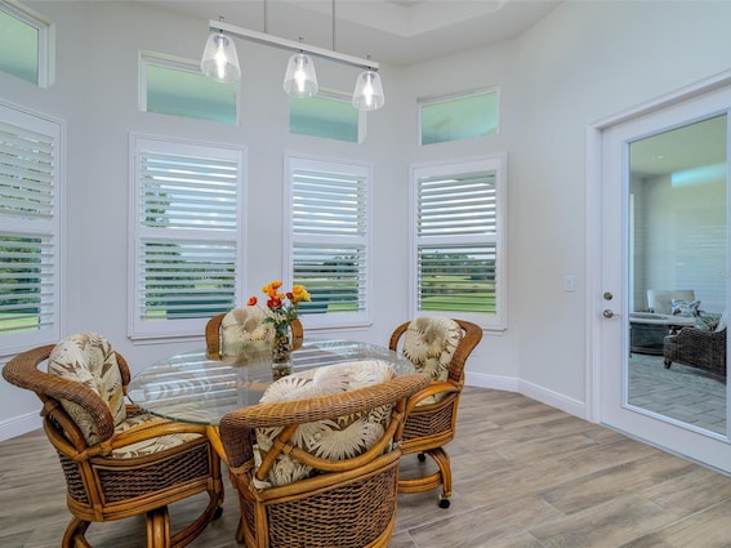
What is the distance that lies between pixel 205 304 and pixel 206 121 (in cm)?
175

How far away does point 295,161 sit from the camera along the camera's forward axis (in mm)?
3722

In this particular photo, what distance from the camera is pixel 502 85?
3826 mm

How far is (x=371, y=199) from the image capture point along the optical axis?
407 centimetres

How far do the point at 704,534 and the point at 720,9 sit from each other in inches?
116

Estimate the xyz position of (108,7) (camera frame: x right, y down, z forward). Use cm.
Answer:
(-223, -231, 302)

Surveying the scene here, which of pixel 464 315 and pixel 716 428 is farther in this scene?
pixel 464 315

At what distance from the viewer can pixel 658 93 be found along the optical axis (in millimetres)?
2601

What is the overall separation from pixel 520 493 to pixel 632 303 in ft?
5.74

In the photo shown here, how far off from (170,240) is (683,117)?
4.09 m

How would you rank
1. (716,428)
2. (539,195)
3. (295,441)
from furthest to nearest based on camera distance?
(539,195) → (716,428) → (295,441)

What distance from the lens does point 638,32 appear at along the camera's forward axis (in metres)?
2.72

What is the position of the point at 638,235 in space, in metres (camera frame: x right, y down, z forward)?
(2.09, -0.30, 2.85)

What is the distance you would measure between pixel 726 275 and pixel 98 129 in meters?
4.75

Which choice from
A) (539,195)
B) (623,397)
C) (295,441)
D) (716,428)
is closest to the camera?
(295,441)

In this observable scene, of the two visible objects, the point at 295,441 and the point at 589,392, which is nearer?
the point at 295,441

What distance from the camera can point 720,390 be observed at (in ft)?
7.76

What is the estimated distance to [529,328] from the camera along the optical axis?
368 cm

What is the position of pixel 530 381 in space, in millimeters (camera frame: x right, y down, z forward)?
(1638, 1069, 3657)

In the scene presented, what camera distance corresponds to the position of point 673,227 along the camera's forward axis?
8.66 feet

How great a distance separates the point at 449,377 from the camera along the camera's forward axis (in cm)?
203

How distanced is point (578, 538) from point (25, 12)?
498 centimetres

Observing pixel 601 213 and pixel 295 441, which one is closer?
pixel 295 441
